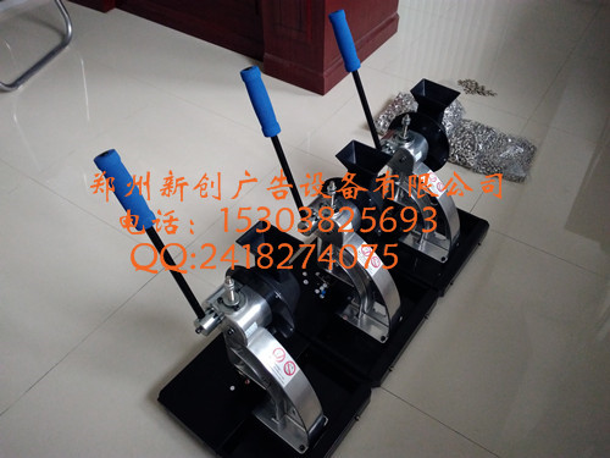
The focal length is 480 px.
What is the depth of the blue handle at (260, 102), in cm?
82.9
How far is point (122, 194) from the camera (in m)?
0.670
